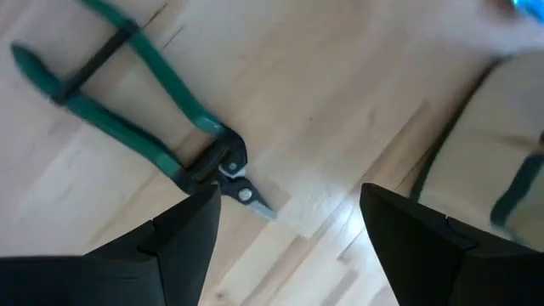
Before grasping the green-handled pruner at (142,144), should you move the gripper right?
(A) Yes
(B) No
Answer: B
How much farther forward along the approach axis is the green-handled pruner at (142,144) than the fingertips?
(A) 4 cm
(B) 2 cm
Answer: A
